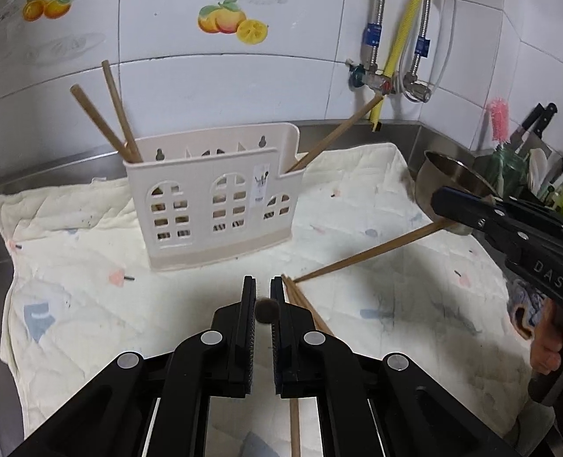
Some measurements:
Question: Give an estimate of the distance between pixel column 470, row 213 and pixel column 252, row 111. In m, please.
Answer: Close to 0.330 metres.

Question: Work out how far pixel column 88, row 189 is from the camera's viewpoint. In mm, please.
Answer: It's roughly 263 millimetres from the lens.

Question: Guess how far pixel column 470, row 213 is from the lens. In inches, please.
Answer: Its depth is about 5.3 inches.

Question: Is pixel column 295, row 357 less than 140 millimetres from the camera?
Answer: Yes.

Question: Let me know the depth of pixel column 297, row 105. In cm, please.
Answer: 40.6 centimetres or so.

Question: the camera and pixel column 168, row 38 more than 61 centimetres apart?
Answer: No.

